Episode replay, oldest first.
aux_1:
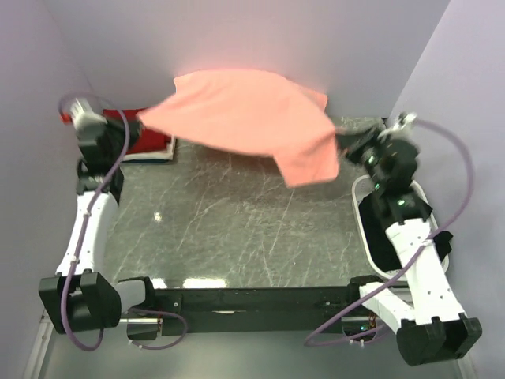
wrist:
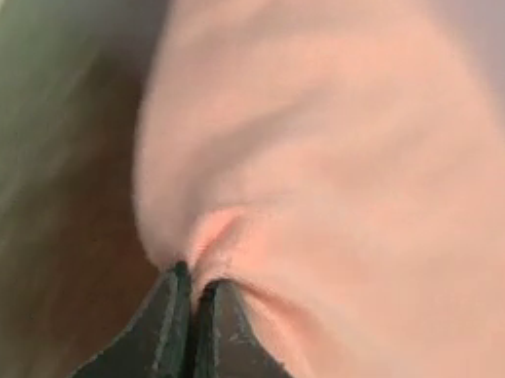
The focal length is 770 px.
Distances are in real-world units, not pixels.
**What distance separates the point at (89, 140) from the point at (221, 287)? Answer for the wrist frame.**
Roughly 45 cm

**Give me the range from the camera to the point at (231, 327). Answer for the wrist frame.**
Roughly 11 cm

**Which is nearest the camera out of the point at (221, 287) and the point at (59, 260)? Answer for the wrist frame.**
The point at (221, 287)

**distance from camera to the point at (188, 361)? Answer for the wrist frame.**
Roughly 10 cm

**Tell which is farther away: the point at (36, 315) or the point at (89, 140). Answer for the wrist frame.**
The point at (89, 140)

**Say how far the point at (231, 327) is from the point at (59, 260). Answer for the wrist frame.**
Roughly 42 cm

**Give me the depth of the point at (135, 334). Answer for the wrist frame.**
Roughly 11 cm

